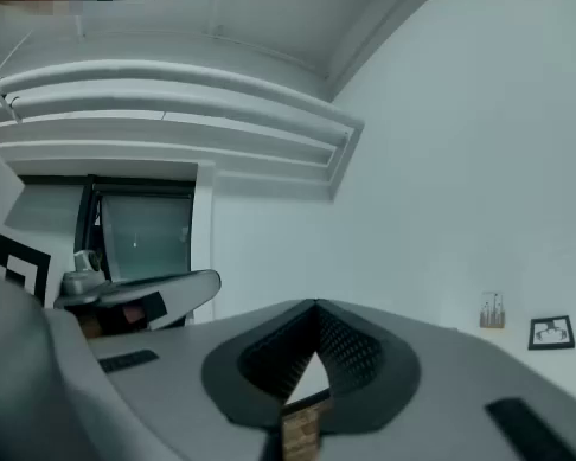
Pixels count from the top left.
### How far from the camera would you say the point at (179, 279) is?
14.1 centimeters.

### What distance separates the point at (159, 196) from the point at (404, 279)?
168.9 centimeters.

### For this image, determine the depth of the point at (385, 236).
91.8 centimeters.

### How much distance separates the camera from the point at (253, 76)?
125.6 centimeters.

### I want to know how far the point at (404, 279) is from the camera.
80.5 centimeters.

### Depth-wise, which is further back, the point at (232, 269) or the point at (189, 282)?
The point at (232, 269).

